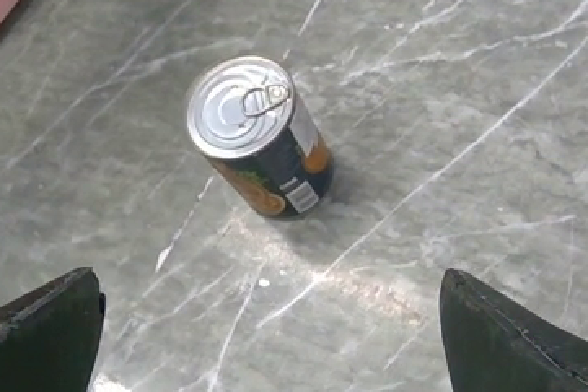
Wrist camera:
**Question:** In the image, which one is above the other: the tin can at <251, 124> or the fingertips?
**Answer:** the tin can at <251, 124>

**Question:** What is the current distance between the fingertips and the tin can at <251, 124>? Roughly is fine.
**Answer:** 10 inches

